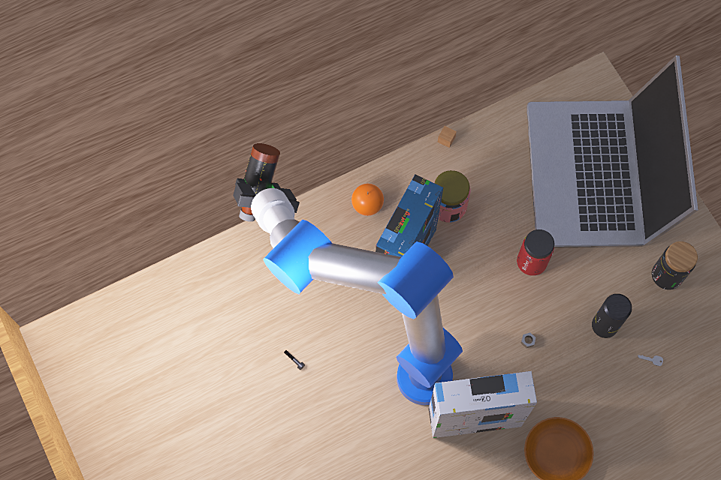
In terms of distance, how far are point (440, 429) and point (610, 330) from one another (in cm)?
38.9

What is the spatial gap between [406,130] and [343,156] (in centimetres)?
18.8

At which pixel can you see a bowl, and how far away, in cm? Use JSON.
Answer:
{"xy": [559, 450], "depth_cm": 226.2}

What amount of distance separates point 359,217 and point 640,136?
0.60 meters

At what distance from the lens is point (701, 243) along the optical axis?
2411mm

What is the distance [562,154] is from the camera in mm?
2466

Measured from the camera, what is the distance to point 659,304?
236.6cm

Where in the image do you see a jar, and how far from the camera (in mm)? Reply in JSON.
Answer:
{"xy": [453, 195], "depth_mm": 2334}

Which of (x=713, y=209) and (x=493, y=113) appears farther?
(x=713, y=209)

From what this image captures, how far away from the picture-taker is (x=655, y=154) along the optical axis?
2378 millimetres

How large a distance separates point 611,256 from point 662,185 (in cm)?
17.6

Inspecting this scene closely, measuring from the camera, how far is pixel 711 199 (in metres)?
3.15

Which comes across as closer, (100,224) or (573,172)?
(573,172)

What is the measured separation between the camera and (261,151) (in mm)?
2077

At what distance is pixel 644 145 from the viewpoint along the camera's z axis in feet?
7.96

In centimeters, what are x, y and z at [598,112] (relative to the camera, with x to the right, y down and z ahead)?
(50.2, -26.9, 249.8)

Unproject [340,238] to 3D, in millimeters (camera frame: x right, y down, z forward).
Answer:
(-41, -4, 2415)

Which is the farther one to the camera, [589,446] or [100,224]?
[100,224]

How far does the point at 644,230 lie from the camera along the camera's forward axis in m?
2.40
